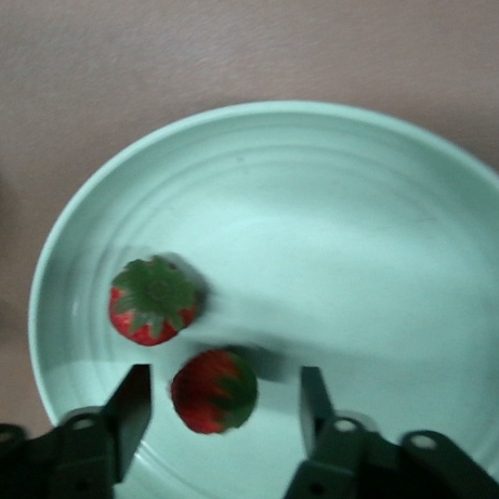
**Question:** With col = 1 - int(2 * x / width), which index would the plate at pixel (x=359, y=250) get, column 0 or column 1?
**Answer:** column 0

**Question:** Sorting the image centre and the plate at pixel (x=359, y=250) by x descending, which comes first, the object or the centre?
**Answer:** the object

